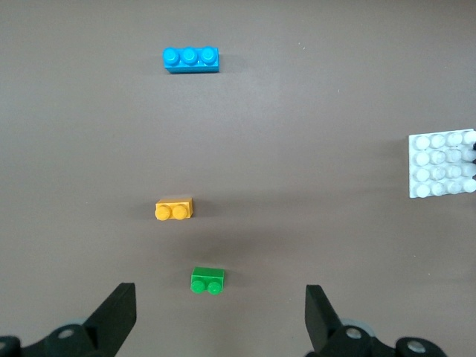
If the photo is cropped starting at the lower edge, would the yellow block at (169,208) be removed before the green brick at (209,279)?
no
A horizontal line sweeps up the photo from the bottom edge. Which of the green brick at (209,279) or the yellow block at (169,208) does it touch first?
the green brick
